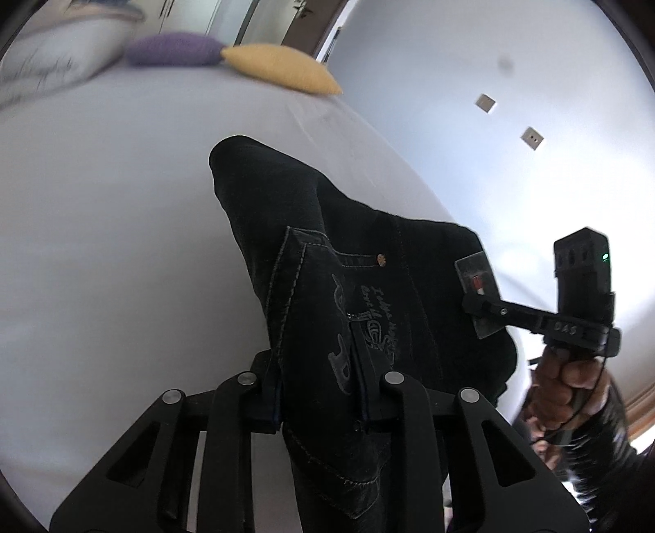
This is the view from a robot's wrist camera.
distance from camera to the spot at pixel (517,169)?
About 94.6 cm.
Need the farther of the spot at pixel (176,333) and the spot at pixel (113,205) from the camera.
The spot at pixel (113,205).
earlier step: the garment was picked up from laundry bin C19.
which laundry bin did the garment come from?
it came from laundry bin C19.
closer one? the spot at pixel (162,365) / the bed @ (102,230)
The spot at pixel (162,365).
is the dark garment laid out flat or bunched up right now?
it's bunched up and held in the gripper, not laid out flat.
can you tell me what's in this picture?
a black gripper is holding a dark piece of clothing over a white bed with pillows at the far end, while a person's hand holds another gripper device on the right.
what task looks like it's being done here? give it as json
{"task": "handling a dark garment over a bed with grippers"}
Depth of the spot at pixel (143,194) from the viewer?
About 28.0 cm.
